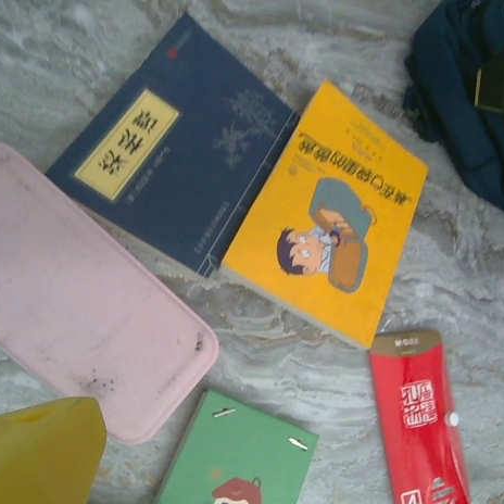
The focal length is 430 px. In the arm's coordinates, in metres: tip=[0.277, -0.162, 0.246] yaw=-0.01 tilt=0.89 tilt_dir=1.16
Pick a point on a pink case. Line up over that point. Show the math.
Pink case: at (43, 282)
Going straight down, the gripper lands at: (170, 416)
Offset right in the image ≈ -0.083 m
Offset up in the image ≈ 0.075 m
Image right, in the arm's axes = (cos(yaw), sin(yaw)) = (cos(-0.01), sin(-0.01)) = (1.000, -0.010)
Image up, in the arm's axes = (-sin(yaw), cos(yaw)) = (0.010, 1.000)
Move = offset right · image right + offset up · image up = -0.083 · (1.000, -0.010) + 0.075 · (0.010, 1.000) = (-0.082, 0.076) m
Target = tip + move = (0.277, -0.162) + (-0.082, 0.076) = (0.195, -0.086) m
Distance to move = √((-0.082)² + 0.076²) = 0.112 m
Lined up before moving (within 0.02 m)? 0.112 ≥ 0.02, so no
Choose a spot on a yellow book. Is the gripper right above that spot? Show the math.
Yellow book: at (318, 241)
Going straight down, the gripper lands at: (170, 416)
Offset right in the image ≈ 0.109 m
Offset up in the image ≈ 0.140 m
Image right, in the arm's axes = (cos(yaw), sin(yaw)) = (cos(-0.01), sin(-0.01)) = (1.000, -0.010)
Image up, in the arm's axes = (-sin(yaw), cos(yaw)) = (0.010, 1.000)
Move = offset right · image right + offset up · image up = 0.109 · (1.000, -0.010) + 0.140 · (0.010, 1.000) = (0.110, 0.139) m
Target = tip + move = (0.277, -0.162) + (0.110, 0.139) = (0.387, -0.023) m
Distance to move = √(0.110² + 0.139²) = 0.177 m
Lined up (within 0.02 m)? 0.177 ≥ 0.02, so no
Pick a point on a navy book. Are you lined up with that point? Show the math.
Navy book: at (174, 160)
Going straight down, the gripper lands at: (170, 416)
Offset right in the image ≈ -0.016 m
Offset up in the image ≈ 0.187 m
Image right, in the arm's axes = (cos(yaw), sin(yaw)) = (cos(-0.01), sin(-0.01)) = (1.000, -0.010)
Image up, in the arm's axes = (-sin(yaw), cos(yaw)) = (0.010, 1.000)
Move = offset right · image right + offset up · image up = -0.016 · (1.000, -0.010) + 0.187 · (0.010, 1.000) = (-0.014, 0.187) m
Target = tip + move = (0.277, -0.162) + (-0.014, 0.187) = (0.263, 0.025) m
Distance to move = √((-0.014)² + 0.187²) = 0.188 m
Lined up (within 0.02 m)? 0.188 ≥ 0.02, so no
